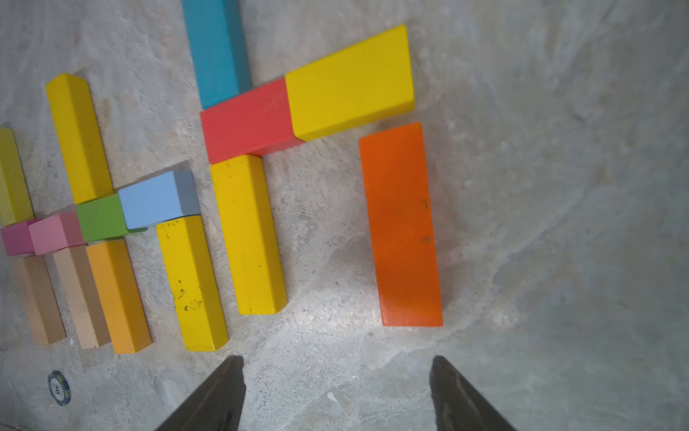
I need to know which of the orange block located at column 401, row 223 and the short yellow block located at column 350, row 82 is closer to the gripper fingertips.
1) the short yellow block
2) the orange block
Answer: 2) the orange block
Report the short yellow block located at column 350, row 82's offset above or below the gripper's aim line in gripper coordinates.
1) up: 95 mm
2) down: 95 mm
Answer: 1) up: 95 mm
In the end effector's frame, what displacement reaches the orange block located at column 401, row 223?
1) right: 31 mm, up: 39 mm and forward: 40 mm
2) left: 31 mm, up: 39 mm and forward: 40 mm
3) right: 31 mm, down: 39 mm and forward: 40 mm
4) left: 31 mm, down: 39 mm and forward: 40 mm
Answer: 1) right: 31 mm, up: 39 mm and forward: 40 mm
